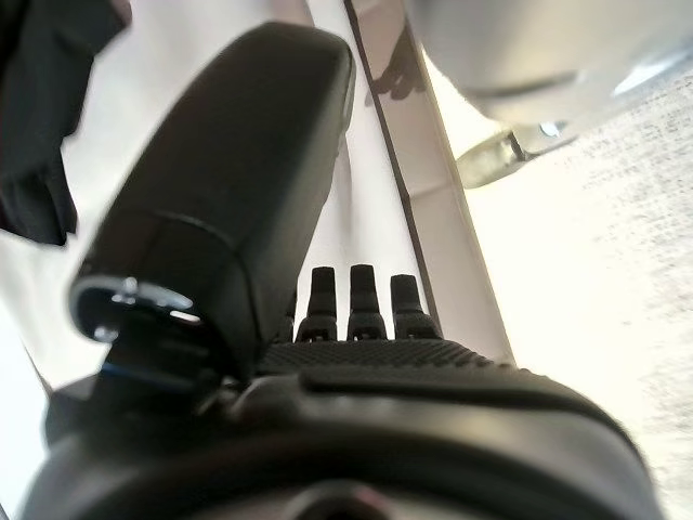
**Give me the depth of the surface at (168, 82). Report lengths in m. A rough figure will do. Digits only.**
0.34

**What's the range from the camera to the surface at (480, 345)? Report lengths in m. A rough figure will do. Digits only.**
0.50

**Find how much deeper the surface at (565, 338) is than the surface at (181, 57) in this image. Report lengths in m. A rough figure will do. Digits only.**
0.20

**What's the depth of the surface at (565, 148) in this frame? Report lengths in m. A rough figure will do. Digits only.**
0.49

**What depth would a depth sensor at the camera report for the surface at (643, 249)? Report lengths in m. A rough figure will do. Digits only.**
0.47

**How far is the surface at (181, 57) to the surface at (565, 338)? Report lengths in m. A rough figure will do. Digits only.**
0.67

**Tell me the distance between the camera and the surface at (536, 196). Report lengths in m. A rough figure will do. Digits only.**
0.52

